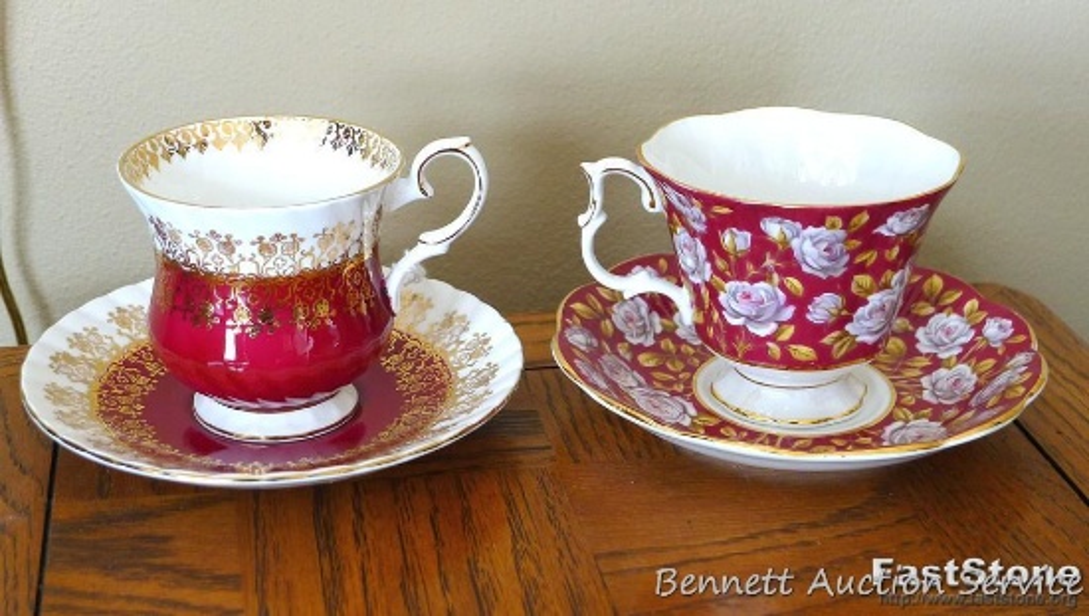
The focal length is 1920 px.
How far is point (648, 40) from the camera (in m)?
0.644
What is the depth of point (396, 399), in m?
0.557
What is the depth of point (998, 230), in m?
0.707
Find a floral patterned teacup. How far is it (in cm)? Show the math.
Position in the image: (785, 246)
Endpoints: (579, 222), (911, 258)
Size in the image = sqrt((911 - 579)**2 + (258 - 222)**2) = 334 px
Physical size ~ 9.4 cm
Distance = focal length * physical size / size in the image = 1920 * 9.4 / 334 = 54.0 cm
